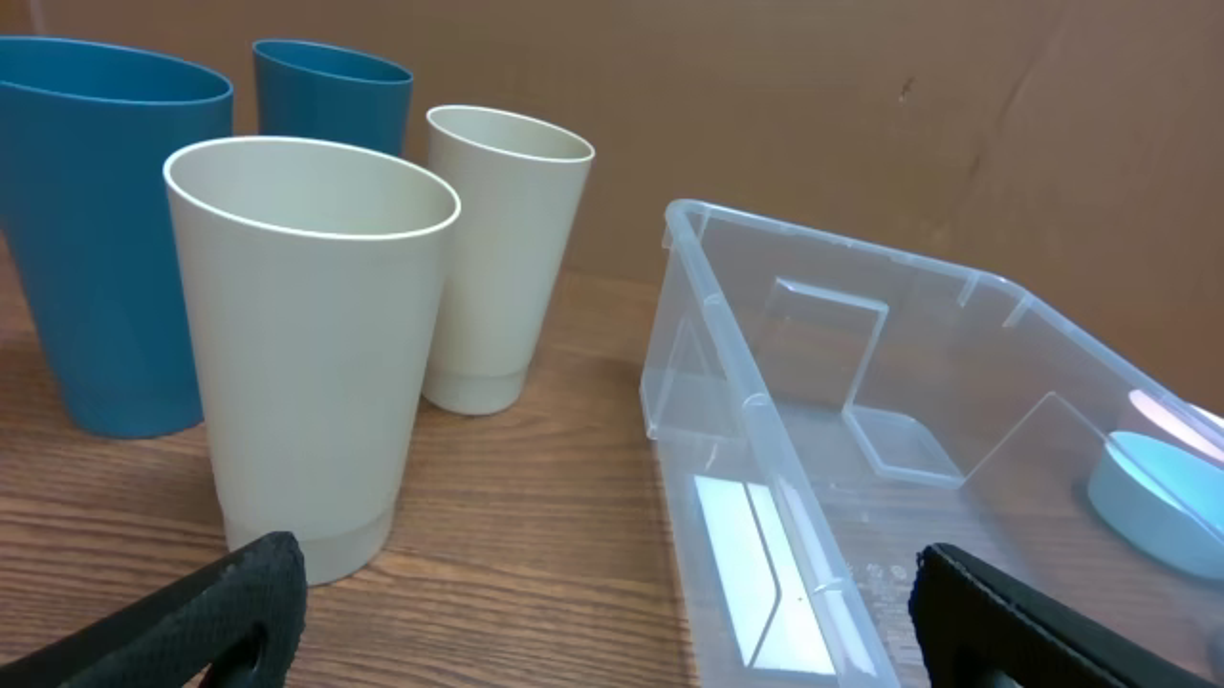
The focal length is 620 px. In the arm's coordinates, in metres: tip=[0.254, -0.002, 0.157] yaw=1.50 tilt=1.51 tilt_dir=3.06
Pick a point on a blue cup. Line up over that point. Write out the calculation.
Blue cup: at (108, 106)
Where the gripper would land: below the picture
Offset right in the picture ~ -0.187 m
Offset up in the picture ~ 0.168 m
Picture right, in the arm's axes = (cos(yaw), sin(yaw)) = (cos(1.50), sin(1.50)) = (0.071, 0.997)
Picture up, in the arm's axes = (-sin(yaw), cos(yaw)) = (-0.997, 0.071)
Move = offset right * picture right + offset up * picture up = -0.187 * (0.071, 0.997) + 0.168 * (-0.997, 0.071) = (-0.181, -0.175) m
New position = tip + move = (0.254, -0.002) + (-0.181, -0.175) = (0.073, -0.177) m
Distance to move = sqrt((-0.181)**2 + (-0.175)**2) = 0.252 m
Lined up before moving (within 0.02 m)? 0.252 >= 0.02, so no
